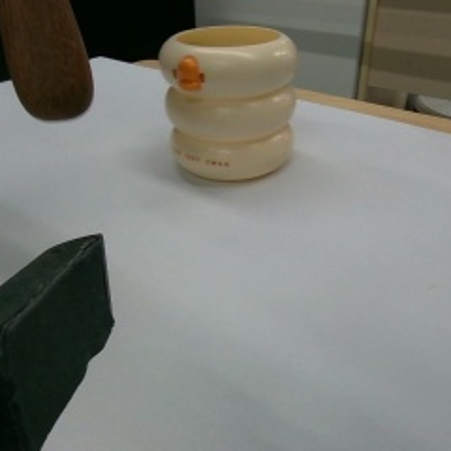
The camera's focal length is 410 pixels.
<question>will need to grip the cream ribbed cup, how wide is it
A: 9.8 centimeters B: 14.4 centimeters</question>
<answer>A: 9.8 centimeters</answer>
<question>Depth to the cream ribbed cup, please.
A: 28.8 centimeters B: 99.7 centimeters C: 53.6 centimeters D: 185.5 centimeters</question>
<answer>A: 28.8 centimeters</answer>
